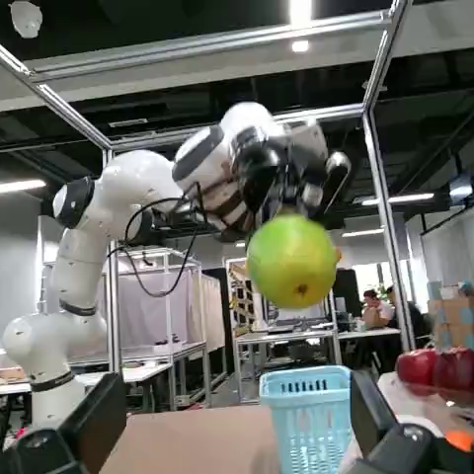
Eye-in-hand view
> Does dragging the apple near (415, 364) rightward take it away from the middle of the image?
yes
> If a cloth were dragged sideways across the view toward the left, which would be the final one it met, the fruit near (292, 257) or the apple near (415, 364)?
the fruit
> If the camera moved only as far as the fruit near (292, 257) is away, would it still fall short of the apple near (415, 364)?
yes
